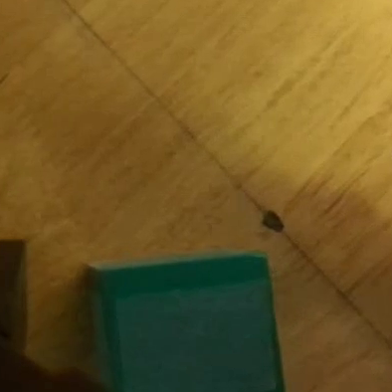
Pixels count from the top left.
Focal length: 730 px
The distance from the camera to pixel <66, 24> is 7.6in.
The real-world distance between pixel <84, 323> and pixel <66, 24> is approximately 3.1in.
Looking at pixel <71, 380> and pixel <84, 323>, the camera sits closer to pixel <71, 380>.
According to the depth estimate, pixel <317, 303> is 8.1in from the camera.
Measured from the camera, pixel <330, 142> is 8.3in away.
